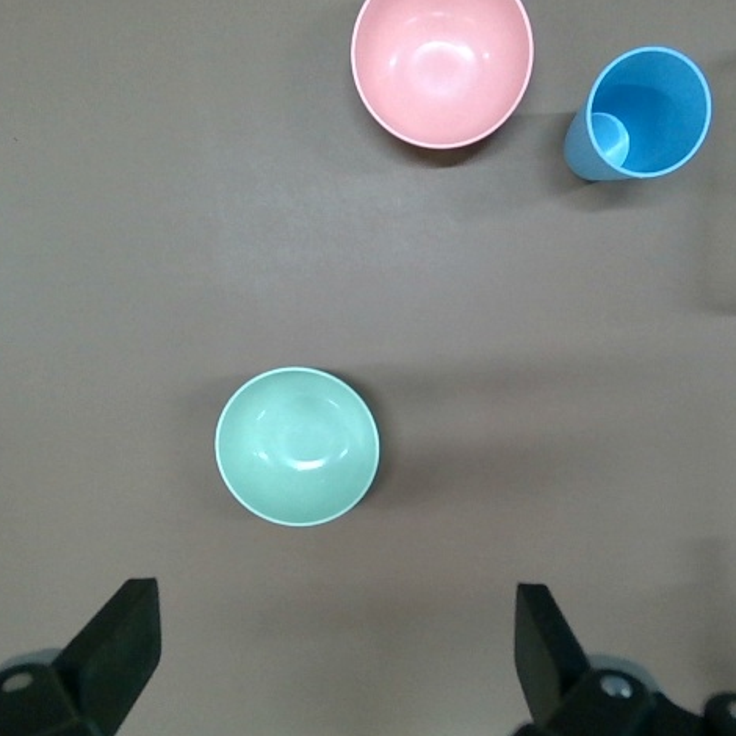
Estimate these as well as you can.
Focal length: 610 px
What is the separation between the fingertips and the bowl at (296,448), in m?

approximately 0.388 m

